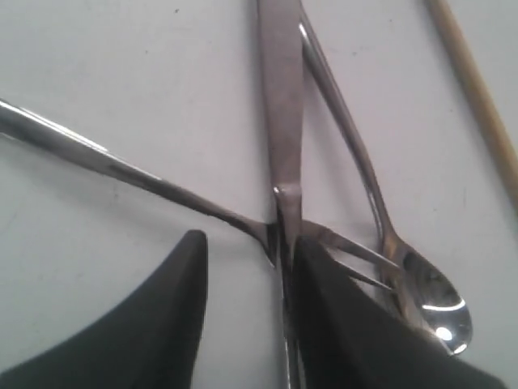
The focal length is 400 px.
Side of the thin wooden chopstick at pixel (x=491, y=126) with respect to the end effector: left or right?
right

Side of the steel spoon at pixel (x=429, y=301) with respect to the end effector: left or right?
right

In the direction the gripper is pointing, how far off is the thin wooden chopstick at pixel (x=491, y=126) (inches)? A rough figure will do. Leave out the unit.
3

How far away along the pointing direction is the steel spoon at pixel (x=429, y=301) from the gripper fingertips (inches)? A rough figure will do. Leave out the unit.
1

